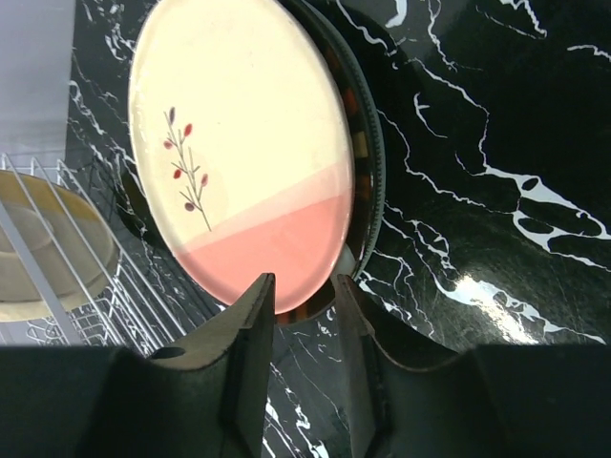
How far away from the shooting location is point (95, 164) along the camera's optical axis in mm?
466

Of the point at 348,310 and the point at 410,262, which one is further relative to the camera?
the point at 410,262

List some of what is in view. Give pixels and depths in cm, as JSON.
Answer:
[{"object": "peach plate", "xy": [239, 162], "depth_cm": 22.8}]

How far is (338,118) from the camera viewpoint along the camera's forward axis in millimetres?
172

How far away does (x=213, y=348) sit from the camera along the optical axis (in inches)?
3.00

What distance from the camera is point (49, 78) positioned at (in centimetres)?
43.5

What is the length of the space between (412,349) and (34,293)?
0.377m

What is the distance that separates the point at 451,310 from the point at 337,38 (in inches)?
6.21

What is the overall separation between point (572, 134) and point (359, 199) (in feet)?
0.311

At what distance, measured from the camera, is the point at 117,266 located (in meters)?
0.434

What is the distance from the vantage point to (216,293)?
11.16 inches

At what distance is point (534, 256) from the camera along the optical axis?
17.7 cm

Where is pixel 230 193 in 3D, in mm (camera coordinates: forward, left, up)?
(244, 51, 26)

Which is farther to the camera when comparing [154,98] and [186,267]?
[186,267]

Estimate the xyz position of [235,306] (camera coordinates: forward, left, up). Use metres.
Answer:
(0.104, 0.021, -0.021)

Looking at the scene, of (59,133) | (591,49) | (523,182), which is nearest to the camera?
(591,49)

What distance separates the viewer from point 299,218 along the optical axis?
208 millimetres

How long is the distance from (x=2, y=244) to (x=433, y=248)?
15.30 inches
